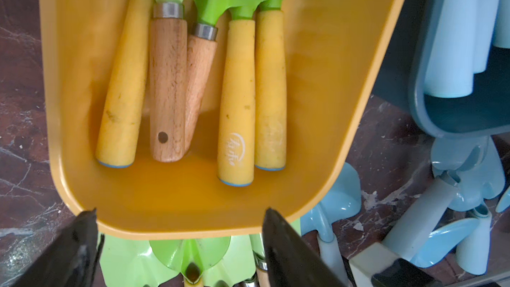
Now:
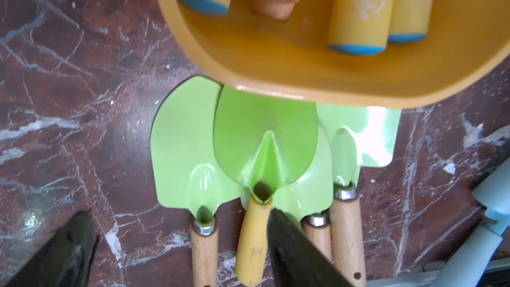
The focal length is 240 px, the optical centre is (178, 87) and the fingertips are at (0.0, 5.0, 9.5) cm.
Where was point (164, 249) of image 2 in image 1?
out of view
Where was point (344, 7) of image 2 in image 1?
[221, 152]
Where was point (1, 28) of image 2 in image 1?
out of view
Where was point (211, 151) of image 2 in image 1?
[146, 243]
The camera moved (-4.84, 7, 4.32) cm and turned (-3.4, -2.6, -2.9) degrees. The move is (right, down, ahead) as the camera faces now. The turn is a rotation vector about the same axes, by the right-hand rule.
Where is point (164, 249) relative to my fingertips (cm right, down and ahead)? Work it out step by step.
In image 1: out of view, so can't triangulate
Estimated depth ~ 22.4 cm
Right of the camera ~ -1.3 cm
Down from the camera ~ 14.2 cm
From the fingertips = (right, down, depth) - fingertips = (-1.3, 14.2, 22.4) - (0.0, 5.0, 9.5) = (-1.3, 9.2, 12.9) cm
Between the fingers? no
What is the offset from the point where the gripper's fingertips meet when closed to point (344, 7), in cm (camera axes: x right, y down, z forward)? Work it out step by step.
In image 1: (221, 152)
Lens distortion: small, but non-square pixels can throw off triangulation
Estimated depth ~ 11.8 cm
Right of the camera ~ 8.2 cm
Down from the camera ~ -3.7 cm
From the fingertips = (right, down, depth) - fingertips = (8.2, -3.7, 11.8) - (0.0, 5.0, 9.5) = (8.2, -8.7, 2.3) cm
Between the fingers? no
